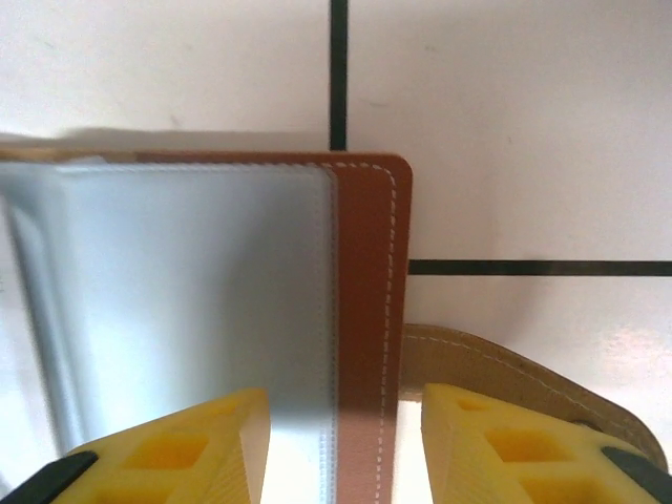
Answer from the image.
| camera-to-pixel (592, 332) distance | 0.10 metres |
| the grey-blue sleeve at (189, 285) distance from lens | 0.09 metres |
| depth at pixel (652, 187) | 0.09 metres |
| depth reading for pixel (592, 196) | 0.09 metres |
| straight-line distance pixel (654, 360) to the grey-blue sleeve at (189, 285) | 0.12 metres |
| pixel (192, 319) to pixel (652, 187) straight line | 0.11 metres |
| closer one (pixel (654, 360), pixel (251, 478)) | pixel (251, 478) |
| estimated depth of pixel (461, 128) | 0.09 metres |
